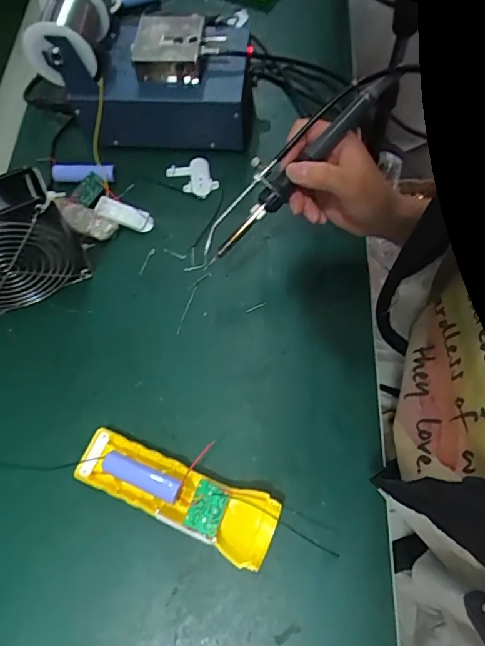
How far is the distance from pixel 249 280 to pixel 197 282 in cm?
5.0

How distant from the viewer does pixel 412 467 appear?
1.136ft

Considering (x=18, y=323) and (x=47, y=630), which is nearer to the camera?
(x=47, y=630)

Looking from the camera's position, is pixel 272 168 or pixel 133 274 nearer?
pixel 272 168

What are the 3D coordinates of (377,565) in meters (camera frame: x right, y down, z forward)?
(0.102, 0.183, 0.358)

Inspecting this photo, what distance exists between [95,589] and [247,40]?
1.715 feet

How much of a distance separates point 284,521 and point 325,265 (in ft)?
0.761

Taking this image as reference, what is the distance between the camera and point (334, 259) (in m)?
0.458

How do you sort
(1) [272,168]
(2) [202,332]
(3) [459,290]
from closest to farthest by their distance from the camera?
(3) [459,290] → (1) [272,168] → (2) [202,332]

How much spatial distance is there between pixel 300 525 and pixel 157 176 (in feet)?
1.225

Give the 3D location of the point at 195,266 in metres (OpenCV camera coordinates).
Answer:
(-0.047, -0.056, 0.469)

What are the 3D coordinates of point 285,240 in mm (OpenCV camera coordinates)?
(42, -80, 463)

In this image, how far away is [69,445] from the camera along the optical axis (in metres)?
0.402

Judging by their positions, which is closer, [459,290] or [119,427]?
[459,290]

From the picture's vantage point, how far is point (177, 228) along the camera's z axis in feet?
1.595

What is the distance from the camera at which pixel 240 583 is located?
0.361 metres

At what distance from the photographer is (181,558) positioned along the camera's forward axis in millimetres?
369

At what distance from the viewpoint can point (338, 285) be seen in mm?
452

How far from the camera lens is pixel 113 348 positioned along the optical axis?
17.62 inches

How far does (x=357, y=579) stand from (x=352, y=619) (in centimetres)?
2.7

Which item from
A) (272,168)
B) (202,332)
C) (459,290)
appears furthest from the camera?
(202,332)

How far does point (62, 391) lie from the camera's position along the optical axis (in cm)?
43.1

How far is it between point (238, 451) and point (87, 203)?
0.299 meters
